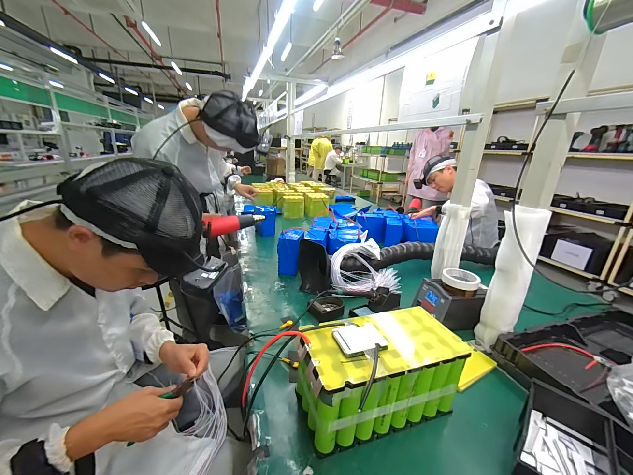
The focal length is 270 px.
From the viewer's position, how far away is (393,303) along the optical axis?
784 millimetres

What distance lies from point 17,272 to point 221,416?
1.542 ft

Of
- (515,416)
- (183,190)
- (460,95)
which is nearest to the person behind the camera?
(183,190)

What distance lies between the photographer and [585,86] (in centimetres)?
48.7

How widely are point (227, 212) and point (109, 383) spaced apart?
7.404 ft

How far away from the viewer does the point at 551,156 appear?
0.525m

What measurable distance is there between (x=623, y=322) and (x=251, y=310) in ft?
3.307

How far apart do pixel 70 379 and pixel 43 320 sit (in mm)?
127

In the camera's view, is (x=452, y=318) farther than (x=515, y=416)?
Yes

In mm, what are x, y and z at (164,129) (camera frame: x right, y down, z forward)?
(-568, -402, 1002)

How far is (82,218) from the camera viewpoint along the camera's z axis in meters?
0.399

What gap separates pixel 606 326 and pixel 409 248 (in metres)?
0.573

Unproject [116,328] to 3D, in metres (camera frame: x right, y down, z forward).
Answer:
(-0.435, 0.198, 0.583)

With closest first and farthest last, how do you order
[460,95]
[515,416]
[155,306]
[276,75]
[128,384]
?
[515,416]
[128,384]
[460,95]
[155,306]
[276,75]

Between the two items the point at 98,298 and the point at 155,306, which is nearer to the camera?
the point at 98,298

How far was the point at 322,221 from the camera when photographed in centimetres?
120.3

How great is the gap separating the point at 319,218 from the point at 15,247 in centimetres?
94.2

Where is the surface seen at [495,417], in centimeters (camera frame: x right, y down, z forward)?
(32.8, 33.1, 49.3)

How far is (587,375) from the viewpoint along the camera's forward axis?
0.548m

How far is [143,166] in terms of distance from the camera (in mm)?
423

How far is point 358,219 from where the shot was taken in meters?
1.356

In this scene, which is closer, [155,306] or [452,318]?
[452,318]

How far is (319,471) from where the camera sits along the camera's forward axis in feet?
1.303
